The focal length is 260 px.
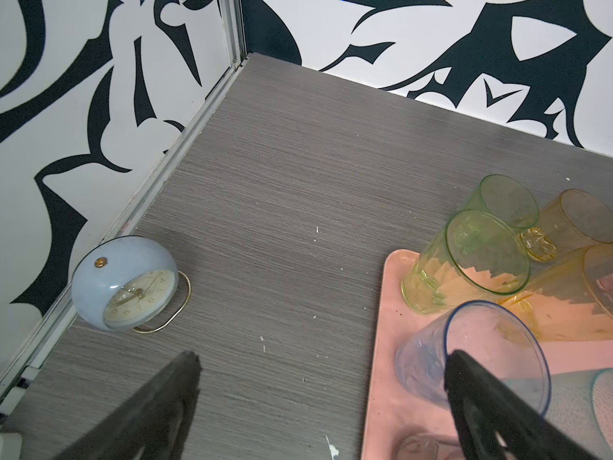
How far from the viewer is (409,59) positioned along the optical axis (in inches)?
21.32

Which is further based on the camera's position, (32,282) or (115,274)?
(32,282)

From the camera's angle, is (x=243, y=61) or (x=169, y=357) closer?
(x=169, y=357)

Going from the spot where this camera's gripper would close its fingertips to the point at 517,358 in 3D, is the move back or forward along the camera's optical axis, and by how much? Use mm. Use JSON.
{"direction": "forward", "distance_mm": 114}

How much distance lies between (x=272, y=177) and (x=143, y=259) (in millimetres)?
230

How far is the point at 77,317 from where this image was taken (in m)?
0.319

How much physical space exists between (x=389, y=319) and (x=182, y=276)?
0.279 meters

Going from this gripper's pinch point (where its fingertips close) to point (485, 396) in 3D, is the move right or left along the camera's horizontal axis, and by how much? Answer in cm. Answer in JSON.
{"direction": "right", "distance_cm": 4.8}

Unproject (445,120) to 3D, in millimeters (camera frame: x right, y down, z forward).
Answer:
(312, -230, 554)

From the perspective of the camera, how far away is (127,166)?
1.384 ft

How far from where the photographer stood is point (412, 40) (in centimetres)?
51.4

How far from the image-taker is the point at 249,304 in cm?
34.0

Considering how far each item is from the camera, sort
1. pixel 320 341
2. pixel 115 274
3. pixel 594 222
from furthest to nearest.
pixel 594 222 → pixel 320 341 → pixel 115 274

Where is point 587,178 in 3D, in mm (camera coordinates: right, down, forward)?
(594, -101, 508)

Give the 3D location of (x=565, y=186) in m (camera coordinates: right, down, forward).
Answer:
(0.525, -0.081, 0.490)

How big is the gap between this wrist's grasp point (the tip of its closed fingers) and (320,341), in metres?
0.245

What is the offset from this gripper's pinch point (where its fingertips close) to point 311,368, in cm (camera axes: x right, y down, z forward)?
(0.3, 10.6, 21.6)

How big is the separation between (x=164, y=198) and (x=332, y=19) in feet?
1.556

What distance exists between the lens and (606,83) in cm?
47.8

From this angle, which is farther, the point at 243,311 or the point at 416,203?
the point at 416,203

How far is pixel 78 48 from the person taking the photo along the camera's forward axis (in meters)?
0.307

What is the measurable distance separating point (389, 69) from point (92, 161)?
0.584m

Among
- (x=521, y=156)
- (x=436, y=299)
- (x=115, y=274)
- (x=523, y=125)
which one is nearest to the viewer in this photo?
(x=115, y=274)

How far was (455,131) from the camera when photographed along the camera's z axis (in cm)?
53.8

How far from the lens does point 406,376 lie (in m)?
0.282

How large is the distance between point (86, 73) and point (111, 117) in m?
0.058

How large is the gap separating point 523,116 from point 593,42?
0.151 meters
